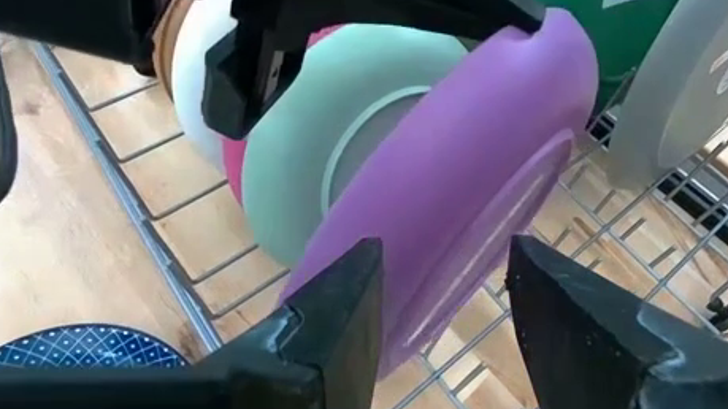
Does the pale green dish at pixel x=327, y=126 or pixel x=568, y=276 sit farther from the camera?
pale green dish at pixel x=327, y=126
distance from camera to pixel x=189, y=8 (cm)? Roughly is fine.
30
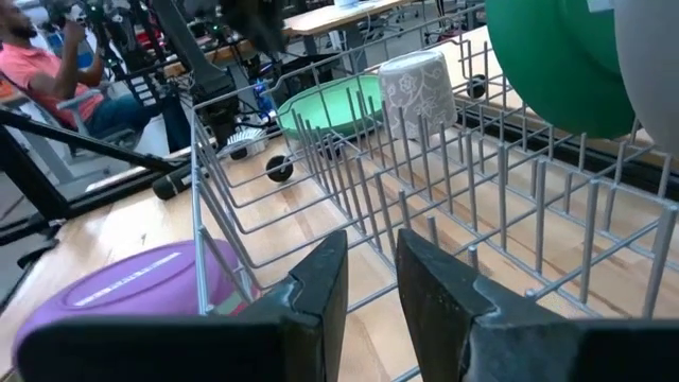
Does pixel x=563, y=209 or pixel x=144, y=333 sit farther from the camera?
pixel x=563, y=209
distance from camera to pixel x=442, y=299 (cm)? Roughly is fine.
7
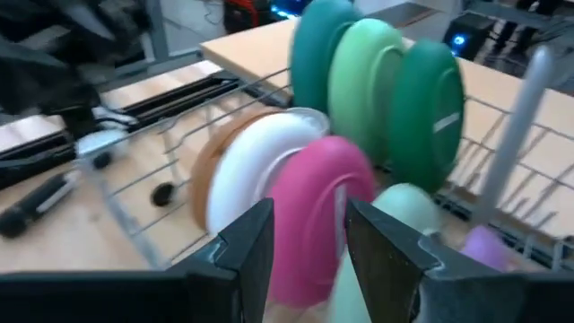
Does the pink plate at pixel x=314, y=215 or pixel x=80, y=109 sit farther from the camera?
pixel x=80, y=109
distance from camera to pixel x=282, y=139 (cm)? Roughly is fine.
30
